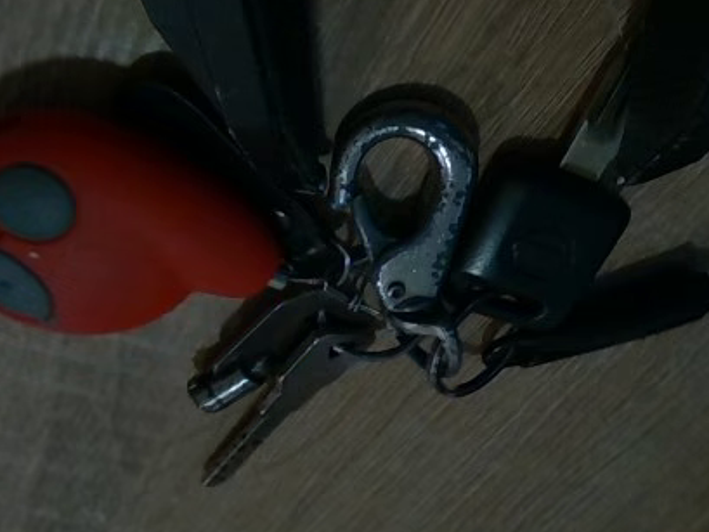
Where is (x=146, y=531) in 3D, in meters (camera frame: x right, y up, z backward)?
(-0.053, -0.067, -0.179)

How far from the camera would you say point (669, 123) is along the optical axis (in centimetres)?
9.1

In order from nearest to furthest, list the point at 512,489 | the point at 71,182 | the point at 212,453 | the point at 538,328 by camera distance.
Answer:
1. the point at 71,182
2. the point at 538,328
3. the point at 212,453
4. the point at 512,489

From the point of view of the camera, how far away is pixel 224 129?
10.5cm

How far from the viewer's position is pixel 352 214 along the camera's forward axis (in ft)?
0.40

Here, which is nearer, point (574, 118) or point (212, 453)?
point (574, 118)

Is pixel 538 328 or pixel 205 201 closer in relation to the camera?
pixel 205 201

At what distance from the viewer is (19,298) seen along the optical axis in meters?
0.11

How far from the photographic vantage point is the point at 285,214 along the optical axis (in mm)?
118

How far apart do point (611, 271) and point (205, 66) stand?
3.81 inches

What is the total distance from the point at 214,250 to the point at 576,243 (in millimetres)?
63

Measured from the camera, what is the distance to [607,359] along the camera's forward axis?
15.8 centimetres

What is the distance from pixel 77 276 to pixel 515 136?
0.246ft

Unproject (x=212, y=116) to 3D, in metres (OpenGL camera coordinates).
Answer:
(-0.021, 0.022, -0.105)

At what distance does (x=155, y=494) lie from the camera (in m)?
0.17

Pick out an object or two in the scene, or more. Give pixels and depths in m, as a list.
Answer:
- red fob (78, 238): 0.102 m
- black car key (550, 246): 0.121 m
- silver clip (403, 198): 0.124 m

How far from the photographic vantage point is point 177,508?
0.572ft

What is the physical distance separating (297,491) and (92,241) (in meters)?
0.10
